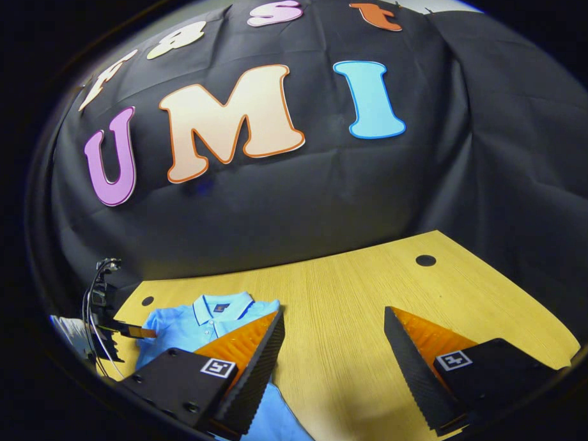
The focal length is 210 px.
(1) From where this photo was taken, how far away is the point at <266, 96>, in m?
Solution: 0.425 m
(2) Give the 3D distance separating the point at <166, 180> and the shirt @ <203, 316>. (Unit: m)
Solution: 0.392 m
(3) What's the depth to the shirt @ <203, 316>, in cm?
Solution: 40.5 cm
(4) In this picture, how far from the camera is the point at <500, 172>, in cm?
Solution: 42.8 cm
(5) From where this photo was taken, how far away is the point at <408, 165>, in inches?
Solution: 19.6 in
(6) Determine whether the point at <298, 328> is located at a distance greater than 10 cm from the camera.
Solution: yes
